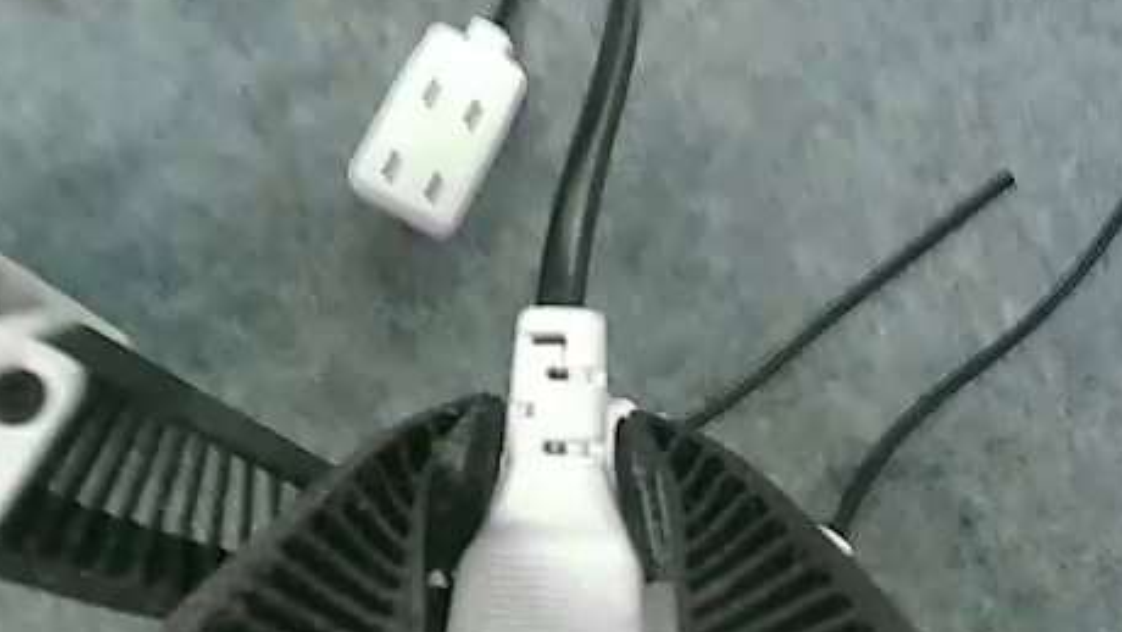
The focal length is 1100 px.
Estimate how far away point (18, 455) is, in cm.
9.7
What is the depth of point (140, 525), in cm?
10.8
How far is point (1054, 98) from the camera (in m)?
0.33
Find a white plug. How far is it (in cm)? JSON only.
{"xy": [430, 145], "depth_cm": 28.5}
